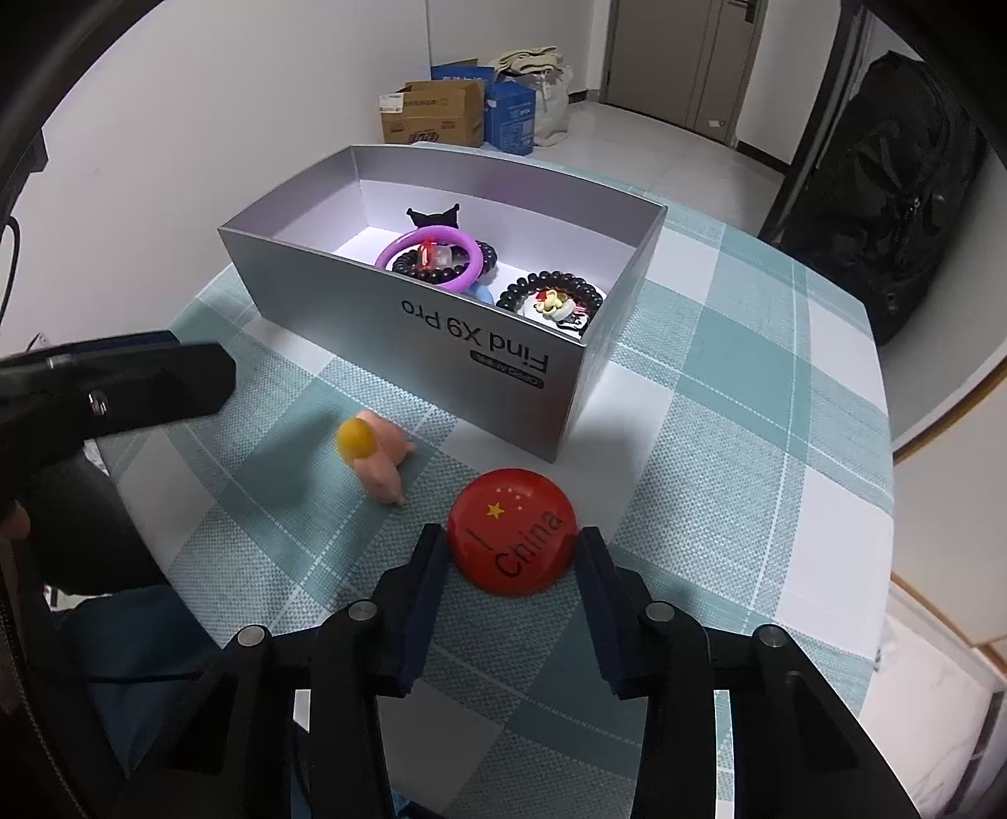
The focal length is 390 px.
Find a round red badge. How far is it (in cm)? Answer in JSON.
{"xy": [511, 524], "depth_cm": 12.0}
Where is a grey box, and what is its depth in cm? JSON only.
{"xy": [302, 248], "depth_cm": 10.8}
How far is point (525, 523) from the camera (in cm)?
12.0
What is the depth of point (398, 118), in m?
0.771
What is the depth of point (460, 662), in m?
0.106
